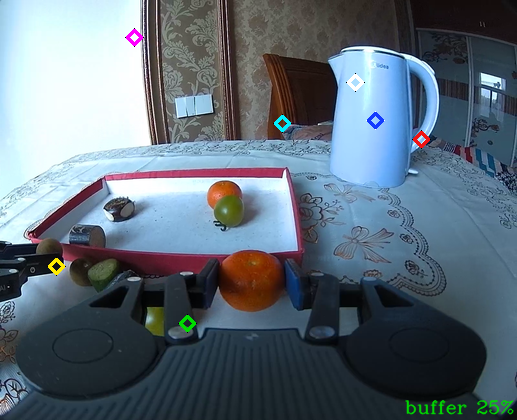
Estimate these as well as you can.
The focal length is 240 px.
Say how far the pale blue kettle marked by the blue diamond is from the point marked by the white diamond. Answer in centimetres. 6.9 centimetres
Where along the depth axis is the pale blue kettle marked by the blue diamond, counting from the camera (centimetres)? 32.7 centimetres
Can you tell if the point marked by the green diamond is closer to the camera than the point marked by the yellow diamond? yes
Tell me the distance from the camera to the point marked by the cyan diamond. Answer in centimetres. 119.9 centimetres
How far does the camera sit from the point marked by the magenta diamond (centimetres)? 74.7 centimetres
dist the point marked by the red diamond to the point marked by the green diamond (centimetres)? 45.7 centimetres
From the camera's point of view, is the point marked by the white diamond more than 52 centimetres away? no
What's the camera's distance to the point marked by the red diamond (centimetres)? 34.3 centimetres
